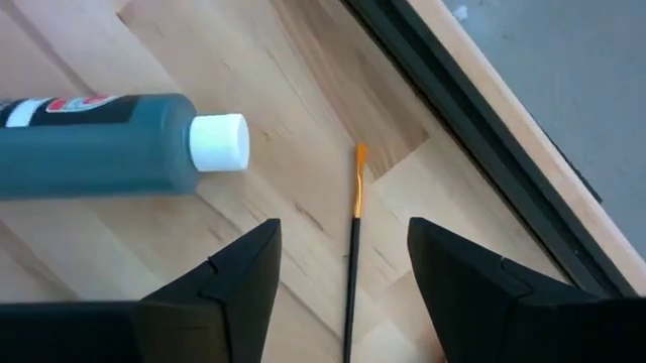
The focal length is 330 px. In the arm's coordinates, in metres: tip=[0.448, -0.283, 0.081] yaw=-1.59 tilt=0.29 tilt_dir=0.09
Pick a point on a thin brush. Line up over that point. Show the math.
Thin brush: pixel (353, 253)
Going straight down, the gripper lands at: (344, 200)
Error right in the image ≈ 0.006 m
Error up in the image ≈ -0.032 m
Image right, in the arm's axes = (cos(yaw), sin(yaw)) = (cos(-1.59), sin(-1.59)) = (-0.019, -1.000)
Image up, in the arm's axes = (-sin(yaw), cos(yaw)) = (1.000, -0.019)
Move = error right * image right + error up * image up = 0.006 * (-0.019, -1.000) + (-0.032) * (1.000, -0.019) = (-0.032, -0.005) m
New position = tip + move = (0.448, -0.283) + (-0.032, -0.005) = (0.416, -0.288) m
Length of the move = sqrt((-0.032)^2 + (-0.005)^2) = 0.032 m
Lined up to begin with (within 0.02 m)? 0.032 >= 0.02, so no
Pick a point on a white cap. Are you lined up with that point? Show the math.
White cap: pixel (220, 142)
Going straight down, the gripper lands at: (344, 200)
Error right in the image ≈ -0.059 m
Error up in the image ≈ 0.031 m
Image right, in the arm's axes = (cos(yaw), sin(yaw)) = (cos(-1.59), sin(-1.59)) = (-0.019, -1.000)
Image up, in the arm's axes = (-sin(yaw), cos(yaw)) = (1.000, -0.019)
Move = error right * image right + error up * image up = -0.059 * (-0.019, -1.000) + 0.031 * (1.000, -0.019) = (0.032, 0.058) m
New position = tip + move = (0.448, -0.283) + (0.032, 0.058) = (0.480, -0.225) m
Length of the move = sqrt(0.032^2 + 0.058^2) = 0.066 m
Lined up (within 0.02 m)? 0.066 >= 0.02, so no
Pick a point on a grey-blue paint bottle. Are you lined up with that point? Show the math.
Grey-blue paint bottle: pixel (102, 142)
Going straight down, the gripper lands at: (344, 200)
Error right in the image ≈ -0.108 m
Error up in the image ≈ 0.031 m
Image right, in the arm's axes = (cos(yaw), sin(yaw)) = (cos(-1.59), sin(-1.59)) = (-0.019, -1.000)
Image up, in the arm's axes = (-sin(yaw), cos(yaw)) = (1.000, -0.019)
Move = error right * image right + error up * image up = -0.108 * (-0.019, -1.000) + 0.031 * (1.000, -0.019) = (0.033, 0.107) m
New position = tip + move = (0.448, -0.283) + (0.033, 0.107) = (0.481, -0.176) m
Length of the move = sqrt(0.033^2 + 0.107^2) = 0.112 m
Lined up (within 0.02 m)? 0.112 >= 0.02, so no
